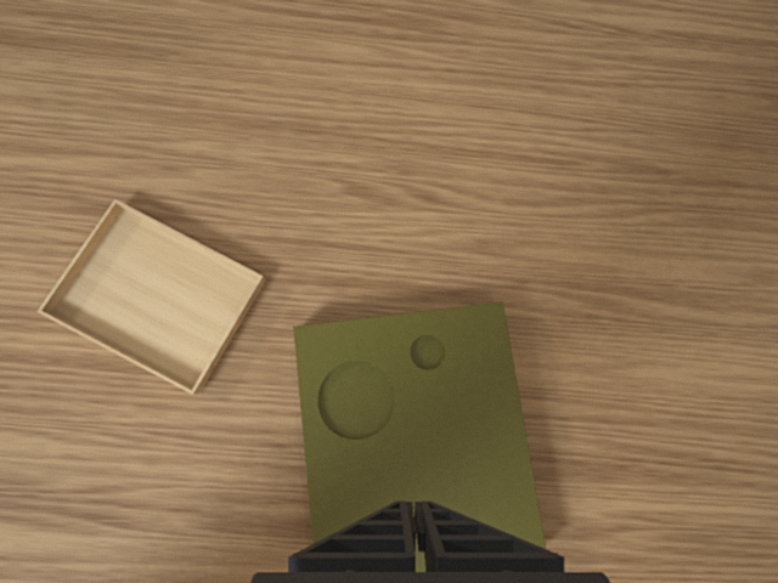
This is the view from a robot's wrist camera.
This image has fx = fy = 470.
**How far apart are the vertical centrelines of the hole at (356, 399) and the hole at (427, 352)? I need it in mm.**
approximately 59 mm

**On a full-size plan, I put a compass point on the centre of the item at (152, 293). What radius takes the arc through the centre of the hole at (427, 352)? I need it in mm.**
approximately 199 mm

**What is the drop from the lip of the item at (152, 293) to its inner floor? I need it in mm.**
approximately 11 mm

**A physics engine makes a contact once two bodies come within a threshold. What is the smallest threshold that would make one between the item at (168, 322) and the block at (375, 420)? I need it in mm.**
approximately 39 mm

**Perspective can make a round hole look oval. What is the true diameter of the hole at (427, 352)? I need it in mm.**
approximately 25 mm

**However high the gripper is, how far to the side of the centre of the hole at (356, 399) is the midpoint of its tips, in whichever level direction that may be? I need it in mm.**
approximately 36 mm

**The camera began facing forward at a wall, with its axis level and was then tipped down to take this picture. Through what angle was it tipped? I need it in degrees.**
approximately 78°

